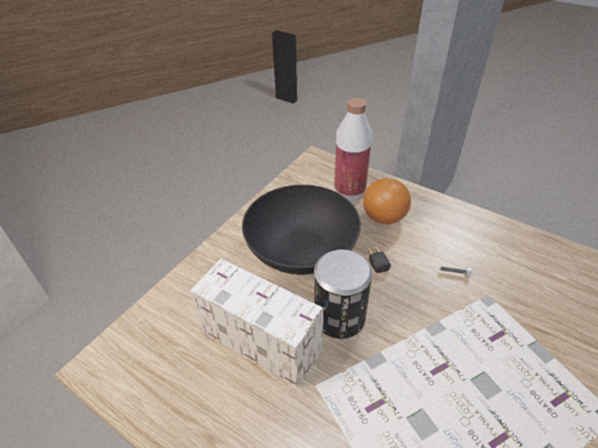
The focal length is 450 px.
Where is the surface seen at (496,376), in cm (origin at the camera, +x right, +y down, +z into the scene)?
(25.5, 19.7, 58.7)

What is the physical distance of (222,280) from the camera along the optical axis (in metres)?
0.580

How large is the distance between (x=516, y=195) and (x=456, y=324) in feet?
5.932

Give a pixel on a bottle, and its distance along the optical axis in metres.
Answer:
[352, 152], 0.756 metres

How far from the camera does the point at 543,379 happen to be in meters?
0.583

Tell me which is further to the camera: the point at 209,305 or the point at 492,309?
the point at 492,309

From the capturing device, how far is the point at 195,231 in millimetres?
2080

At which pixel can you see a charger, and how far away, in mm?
(379,261), 703 mm

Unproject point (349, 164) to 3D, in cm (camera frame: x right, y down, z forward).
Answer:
(8.6, -10.1, 77.6)

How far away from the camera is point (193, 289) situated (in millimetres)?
570

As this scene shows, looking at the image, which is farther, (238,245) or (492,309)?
(238,245)

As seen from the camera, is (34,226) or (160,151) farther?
(160,151)

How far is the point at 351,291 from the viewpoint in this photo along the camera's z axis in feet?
1.817

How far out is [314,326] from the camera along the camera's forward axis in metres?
0.543

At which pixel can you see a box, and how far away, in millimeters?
[260,321], 535 millimeters

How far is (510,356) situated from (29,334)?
67.73 inches

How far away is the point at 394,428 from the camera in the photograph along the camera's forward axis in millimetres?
542

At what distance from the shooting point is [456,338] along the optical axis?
0.628 m

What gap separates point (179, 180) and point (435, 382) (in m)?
1.989

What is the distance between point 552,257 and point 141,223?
5.933 ft
